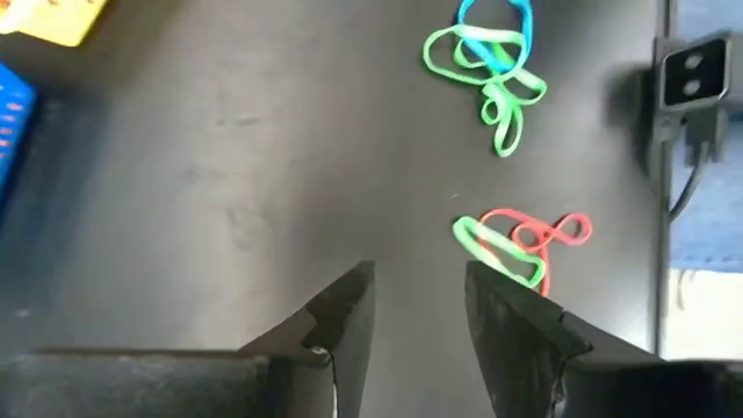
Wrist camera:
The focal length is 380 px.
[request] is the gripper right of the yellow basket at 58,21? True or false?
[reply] True
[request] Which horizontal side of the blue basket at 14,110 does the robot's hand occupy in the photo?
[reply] right
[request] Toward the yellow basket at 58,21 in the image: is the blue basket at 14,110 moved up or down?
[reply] up
